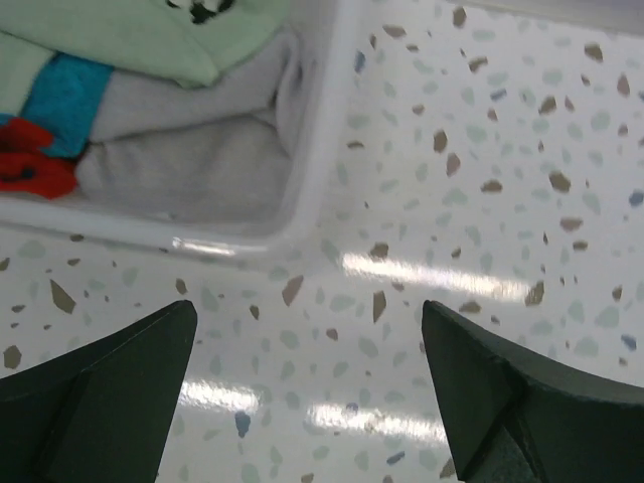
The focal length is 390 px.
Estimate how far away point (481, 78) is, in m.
0.35
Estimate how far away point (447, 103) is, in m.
0.35
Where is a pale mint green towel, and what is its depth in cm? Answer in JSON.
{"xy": [151, 37], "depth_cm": 27.5}
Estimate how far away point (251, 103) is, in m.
0.30
